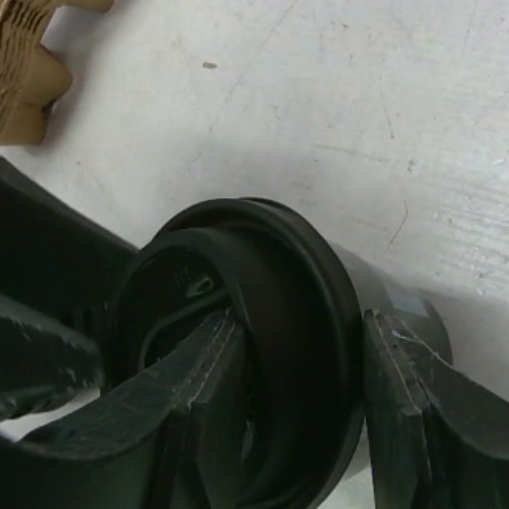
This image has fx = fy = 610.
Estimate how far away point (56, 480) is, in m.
0.04
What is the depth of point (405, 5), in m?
0.27
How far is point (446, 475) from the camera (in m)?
0.07
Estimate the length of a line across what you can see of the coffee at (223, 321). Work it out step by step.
Real span ≈ 7.5 cm
Edge pixels: (143, 249), (358, 442)
Span in pixels = √((358 - 143)² + (442 - 249)²) = 289 px
